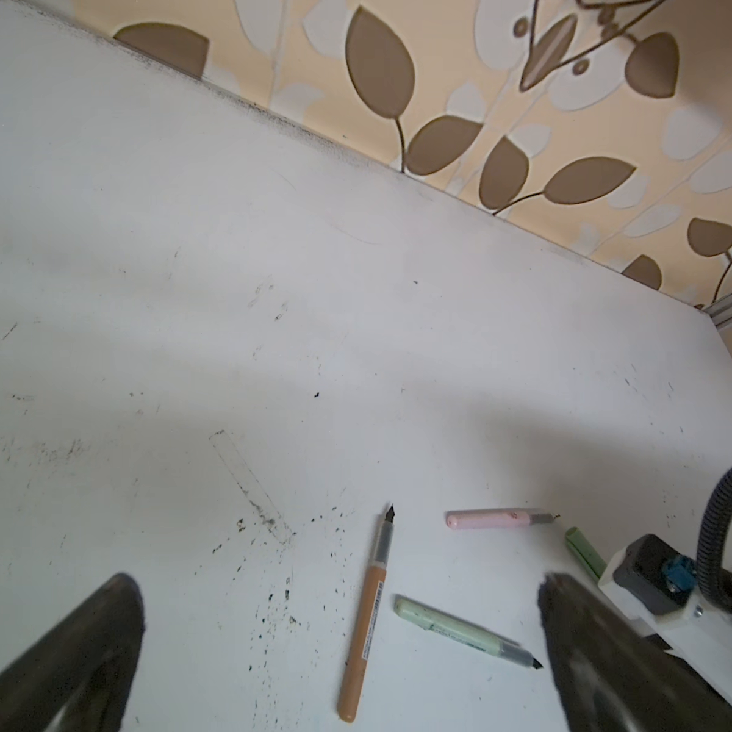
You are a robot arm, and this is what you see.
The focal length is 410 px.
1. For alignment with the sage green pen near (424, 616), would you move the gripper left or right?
The answer is right.
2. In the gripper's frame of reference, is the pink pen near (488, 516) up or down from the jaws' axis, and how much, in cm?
It's 17.0 cm down.
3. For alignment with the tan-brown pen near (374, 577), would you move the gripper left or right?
The answer is right.
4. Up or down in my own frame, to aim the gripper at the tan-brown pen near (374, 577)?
The gripper should go down.
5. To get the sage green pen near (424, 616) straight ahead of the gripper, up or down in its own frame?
Go down.
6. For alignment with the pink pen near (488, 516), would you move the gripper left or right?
The answer is right.
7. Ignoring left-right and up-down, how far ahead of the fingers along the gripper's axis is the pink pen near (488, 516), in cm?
Looks like 18.7 cm.
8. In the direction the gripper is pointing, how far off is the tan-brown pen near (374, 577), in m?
0.125 m along the approach axis.
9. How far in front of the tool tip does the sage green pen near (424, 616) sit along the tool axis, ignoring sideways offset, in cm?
Around 11.6 cm forward.
